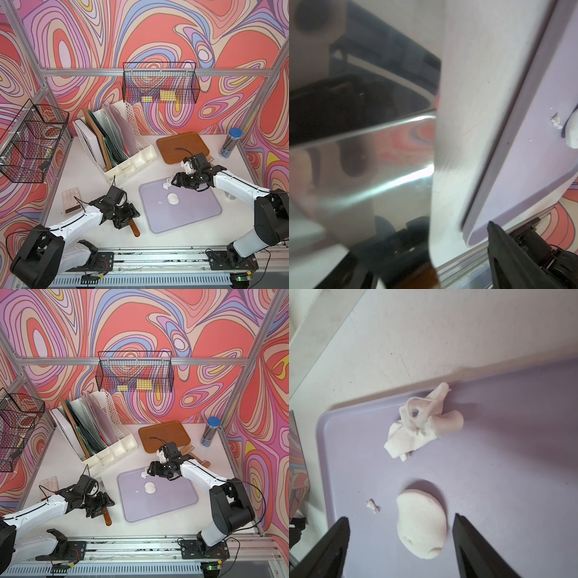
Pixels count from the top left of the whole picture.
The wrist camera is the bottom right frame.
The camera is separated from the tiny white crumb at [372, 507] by 203 mm.
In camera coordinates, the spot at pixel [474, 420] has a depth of 156 mm.
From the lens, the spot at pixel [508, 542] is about 156 mm away.
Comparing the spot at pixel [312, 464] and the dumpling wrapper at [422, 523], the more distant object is the spot at pixel [312, 464].
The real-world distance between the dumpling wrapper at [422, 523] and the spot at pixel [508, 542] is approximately 81 mm.
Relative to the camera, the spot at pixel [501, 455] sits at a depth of 152 mm.
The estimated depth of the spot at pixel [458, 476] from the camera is 165 mm.
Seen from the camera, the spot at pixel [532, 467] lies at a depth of 146 mm.
